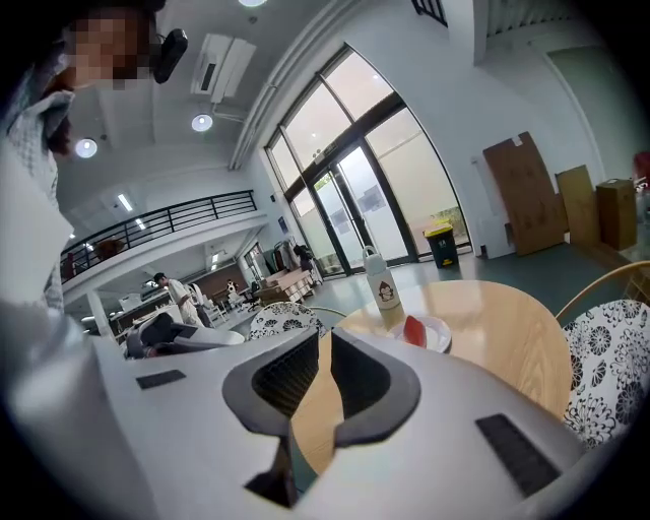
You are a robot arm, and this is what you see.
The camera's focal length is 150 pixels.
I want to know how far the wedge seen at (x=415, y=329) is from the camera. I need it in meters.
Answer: 0.266
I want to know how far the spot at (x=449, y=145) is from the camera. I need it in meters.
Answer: 1.297
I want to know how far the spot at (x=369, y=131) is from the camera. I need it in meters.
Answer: 2.099
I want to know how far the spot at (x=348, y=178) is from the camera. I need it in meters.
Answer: 2.707
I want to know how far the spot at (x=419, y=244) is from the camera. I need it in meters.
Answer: 2.299
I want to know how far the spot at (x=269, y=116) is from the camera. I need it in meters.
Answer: 2.908
